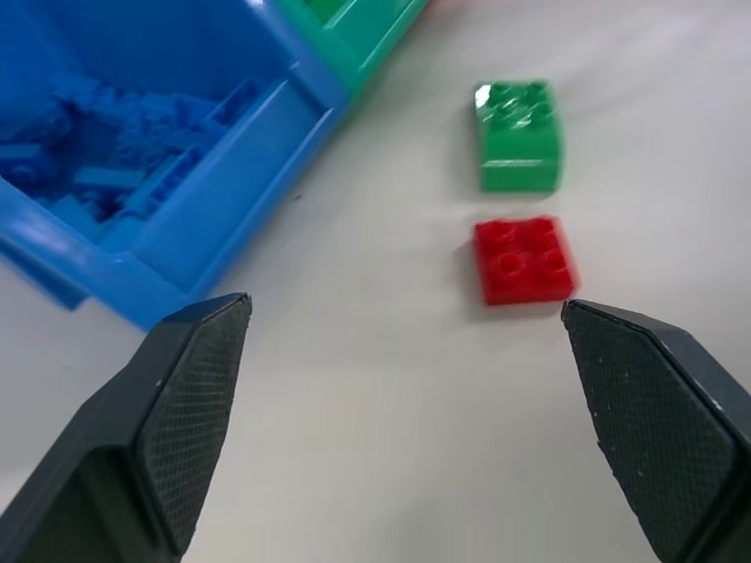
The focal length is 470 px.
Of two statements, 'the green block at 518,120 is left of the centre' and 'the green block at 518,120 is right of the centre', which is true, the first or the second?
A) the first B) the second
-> B) the second
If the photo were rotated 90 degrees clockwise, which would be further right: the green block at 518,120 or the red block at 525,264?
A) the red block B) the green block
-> B) the green block
